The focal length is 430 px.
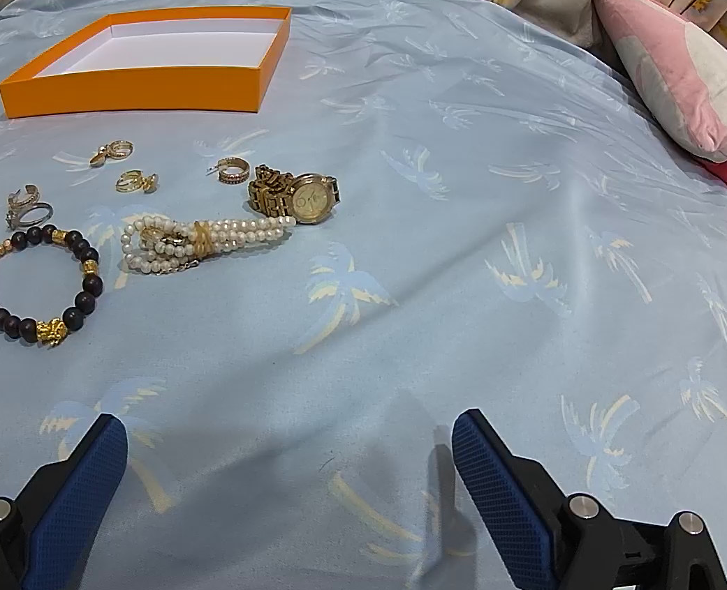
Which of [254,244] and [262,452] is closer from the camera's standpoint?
[262,452]

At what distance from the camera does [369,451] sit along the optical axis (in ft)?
0.41

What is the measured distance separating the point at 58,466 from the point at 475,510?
0.11 metres

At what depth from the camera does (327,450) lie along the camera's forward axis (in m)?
0.12

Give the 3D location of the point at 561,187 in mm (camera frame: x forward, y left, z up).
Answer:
(247, -127, 66)

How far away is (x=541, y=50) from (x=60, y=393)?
26.75 inches

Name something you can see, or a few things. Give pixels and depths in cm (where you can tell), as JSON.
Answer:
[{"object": "pearl bracelet", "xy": [197, 246]}, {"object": "pink plush pillow", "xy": [708, 99]}, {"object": "blue palm-print sheet", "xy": [498, 288], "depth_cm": 17.9}, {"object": "gold watch", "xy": [299, 197], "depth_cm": 18.2}]

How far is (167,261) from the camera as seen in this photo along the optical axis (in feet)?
0.52

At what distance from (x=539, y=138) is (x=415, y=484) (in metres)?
0.29

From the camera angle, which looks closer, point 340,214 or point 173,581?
point 173,581

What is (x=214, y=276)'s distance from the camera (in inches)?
6.25

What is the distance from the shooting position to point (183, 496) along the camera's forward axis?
0.10 m

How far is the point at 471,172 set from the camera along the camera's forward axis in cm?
24.8

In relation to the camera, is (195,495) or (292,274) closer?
(195,495)

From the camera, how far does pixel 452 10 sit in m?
0.49

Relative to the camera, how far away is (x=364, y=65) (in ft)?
1.12

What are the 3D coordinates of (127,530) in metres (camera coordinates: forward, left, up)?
(0.092, 0.062, -0.065)

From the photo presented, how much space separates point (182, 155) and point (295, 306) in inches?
4.81
